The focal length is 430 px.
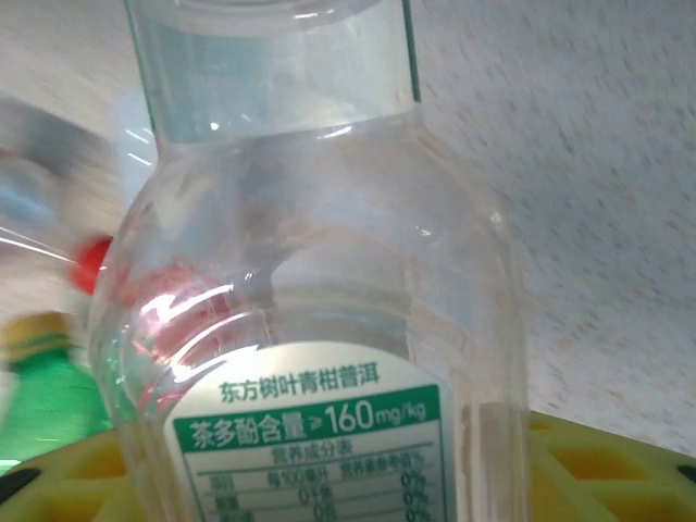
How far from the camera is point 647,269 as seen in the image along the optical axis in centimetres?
20.1

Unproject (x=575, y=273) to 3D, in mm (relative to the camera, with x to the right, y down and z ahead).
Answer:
(109, 4, 205)

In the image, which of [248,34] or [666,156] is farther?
[248,34]

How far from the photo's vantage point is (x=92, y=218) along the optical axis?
9.63 inches

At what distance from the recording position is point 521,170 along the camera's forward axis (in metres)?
0.214

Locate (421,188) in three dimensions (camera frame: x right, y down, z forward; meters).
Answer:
(0.037, -0.040, 0.221)

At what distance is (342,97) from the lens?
23.4cm

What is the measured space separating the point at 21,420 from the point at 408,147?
0.219m

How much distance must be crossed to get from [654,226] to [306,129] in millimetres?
183

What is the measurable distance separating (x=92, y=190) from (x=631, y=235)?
0.290 meters

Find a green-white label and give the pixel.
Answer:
(315, 419)

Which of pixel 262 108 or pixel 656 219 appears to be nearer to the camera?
pixel 656 219

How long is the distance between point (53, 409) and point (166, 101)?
174mm

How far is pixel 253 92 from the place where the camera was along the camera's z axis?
0.792ft

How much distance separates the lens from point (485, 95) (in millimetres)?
222

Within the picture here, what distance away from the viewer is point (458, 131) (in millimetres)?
221

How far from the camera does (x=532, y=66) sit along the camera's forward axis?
0.220 m

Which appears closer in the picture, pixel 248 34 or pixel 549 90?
pixel 549 90
